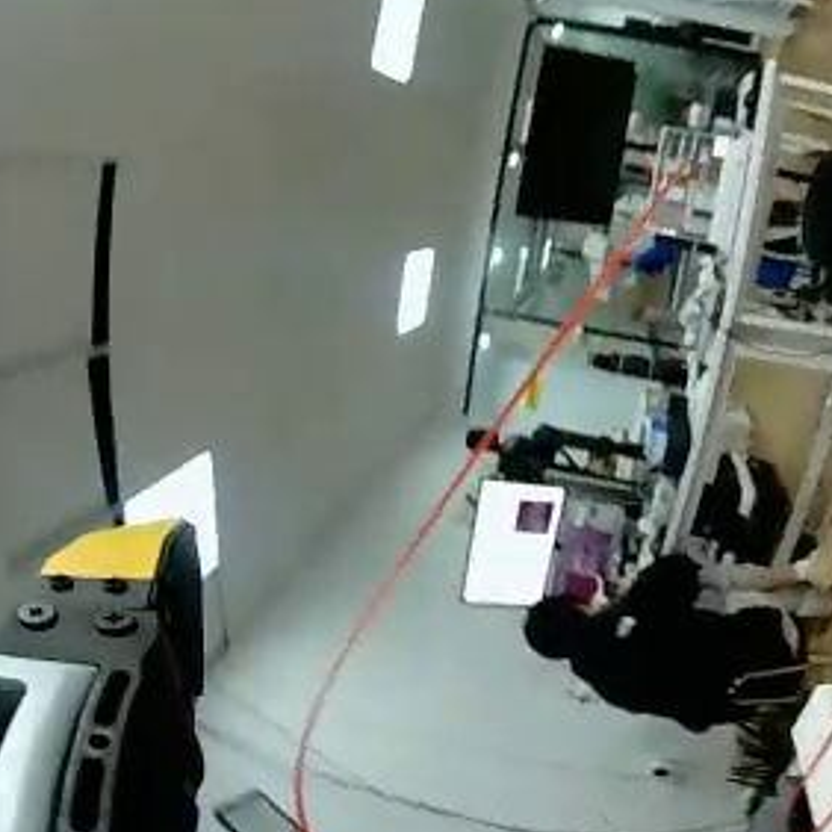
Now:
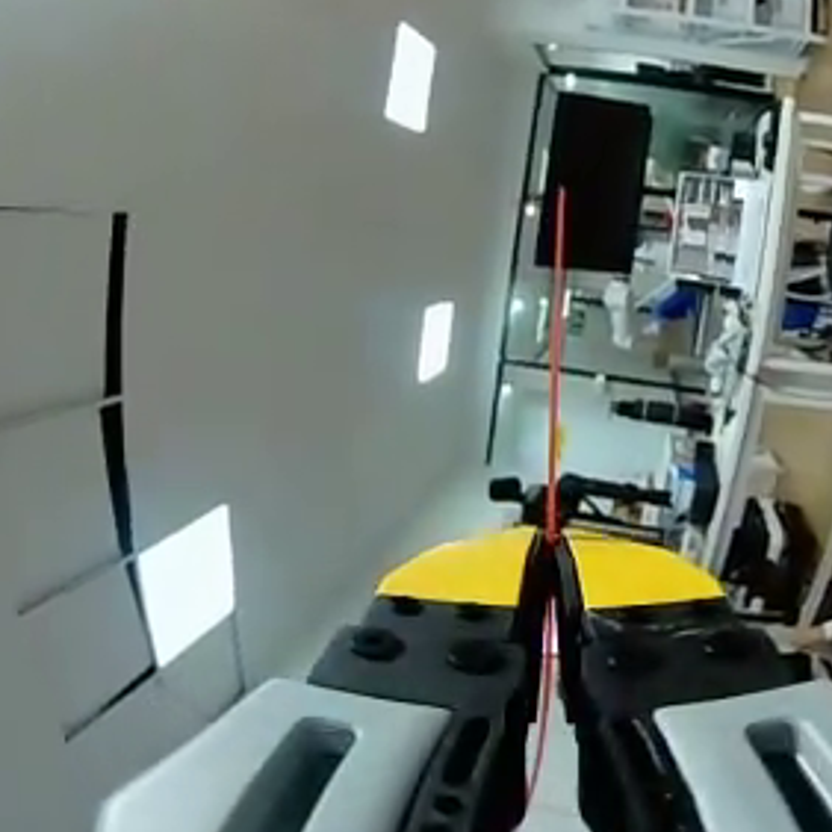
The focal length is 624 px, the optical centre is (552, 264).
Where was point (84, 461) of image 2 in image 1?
[70, 413]
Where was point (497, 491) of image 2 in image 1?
[474, 441]
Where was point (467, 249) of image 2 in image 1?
[448, 198]
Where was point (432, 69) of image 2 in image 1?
[420, 18]
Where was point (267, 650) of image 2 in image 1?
[252, 599]
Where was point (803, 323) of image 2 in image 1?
[779, 281]
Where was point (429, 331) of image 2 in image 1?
[409, 281]
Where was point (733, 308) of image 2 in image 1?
[708, 264]
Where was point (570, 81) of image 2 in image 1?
[558, 32]
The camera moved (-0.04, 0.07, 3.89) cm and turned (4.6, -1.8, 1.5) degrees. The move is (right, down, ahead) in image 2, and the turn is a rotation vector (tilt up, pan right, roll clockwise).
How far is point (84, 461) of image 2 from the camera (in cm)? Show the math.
In image 1: (70, 413)
Lens distortion: too large to triangulate
Depth by eye ≈ 148.9 cm
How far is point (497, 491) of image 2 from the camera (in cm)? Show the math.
In image 1: (474, 441)
Lens distortion: too large to triangulate
Depth by eye ≈ 344.9 cm
